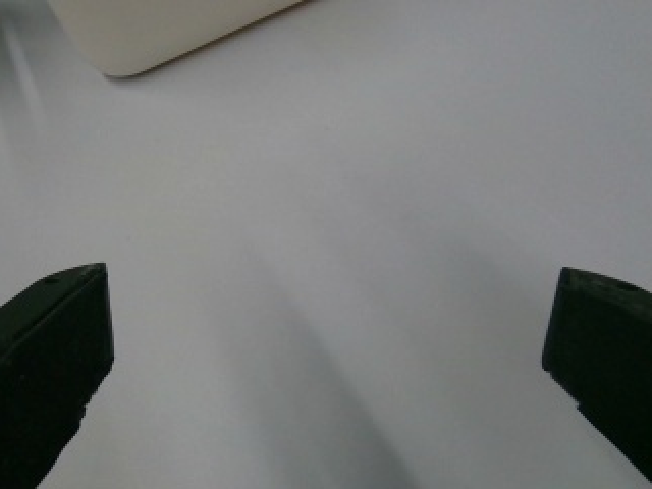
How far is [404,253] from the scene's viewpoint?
0.670 feet

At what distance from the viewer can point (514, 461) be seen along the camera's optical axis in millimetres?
155

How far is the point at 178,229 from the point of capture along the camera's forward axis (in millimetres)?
221

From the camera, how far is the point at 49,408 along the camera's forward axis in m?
0.064

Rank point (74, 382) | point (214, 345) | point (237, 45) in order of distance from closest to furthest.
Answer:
point (74, 382) → point (214, 345) → point (237, 45)

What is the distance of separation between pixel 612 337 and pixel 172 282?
0.571ft

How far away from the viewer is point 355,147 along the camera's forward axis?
245 millimetres

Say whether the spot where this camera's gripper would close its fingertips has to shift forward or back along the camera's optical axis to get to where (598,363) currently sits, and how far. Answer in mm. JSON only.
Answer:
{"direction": "back", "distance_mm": 31}

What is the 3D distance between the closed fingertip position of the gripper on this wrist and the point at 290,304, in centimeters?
8.4

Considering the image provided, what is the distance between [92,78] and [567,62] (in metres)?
0.310

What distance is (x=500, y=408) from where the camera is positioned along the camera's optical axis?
165 millimetres

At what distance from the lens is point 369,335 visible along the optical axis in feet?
0.603

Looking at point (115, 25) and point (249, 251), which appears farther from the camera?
point (115, 25)

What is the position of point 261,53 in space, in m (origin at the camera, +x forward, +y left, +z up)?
(0.301, 0.045, 0.131)

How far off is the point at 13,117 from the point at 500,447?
1.132ft

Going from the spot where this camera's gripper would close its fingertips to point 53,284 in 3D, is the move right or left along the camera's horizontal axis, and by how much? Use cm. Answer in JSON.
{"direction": "left", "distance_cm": 4.7}

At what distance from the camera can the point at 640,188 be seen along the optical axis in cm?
21.7

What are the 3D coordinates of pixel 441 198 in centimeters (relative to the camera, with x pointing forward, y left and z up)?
(22.1, -5.5, 2.2)

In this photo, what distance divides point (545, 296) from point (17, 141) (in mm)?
316

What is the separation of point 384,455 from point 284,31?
28.0cm

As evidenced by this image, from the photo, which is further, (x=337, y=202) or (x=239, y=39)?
(x=239, y=39)

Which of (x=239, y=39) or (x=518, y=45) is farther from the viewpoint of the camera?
(x=239, y=39)

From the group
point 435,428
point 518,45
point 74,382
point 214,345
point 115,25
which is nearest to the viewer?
point 74,382

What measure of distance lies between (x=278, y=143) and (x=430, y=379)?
0.493ft

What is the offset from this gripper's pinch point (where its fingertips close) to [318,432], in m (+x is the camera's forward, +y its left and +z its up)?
(0.051, 0.000, -0.061)

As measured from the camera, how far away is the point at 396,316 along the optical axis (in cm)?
18.8

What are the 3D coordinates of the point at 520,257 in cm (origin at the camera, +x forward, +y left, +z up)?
(20.0, -8.3, -0.6)
